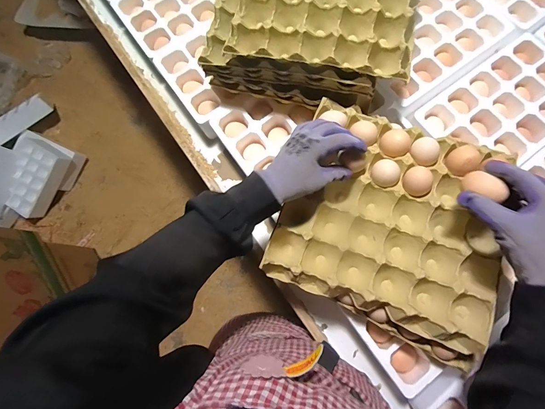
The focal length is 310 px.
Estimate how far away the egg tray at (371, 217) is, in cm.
43.6
